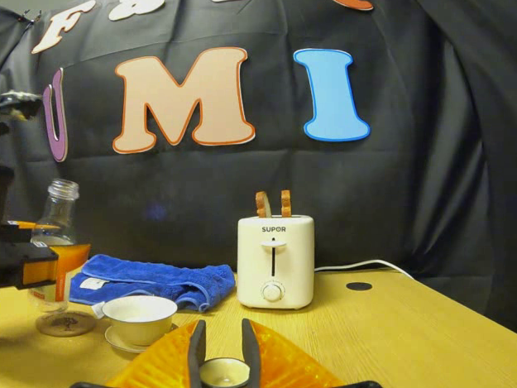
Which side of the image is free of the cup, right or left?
Right
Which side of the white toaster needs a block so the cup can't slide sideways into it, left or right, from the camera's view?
Left
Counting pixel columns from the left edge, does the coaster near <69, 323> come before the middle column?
Yes
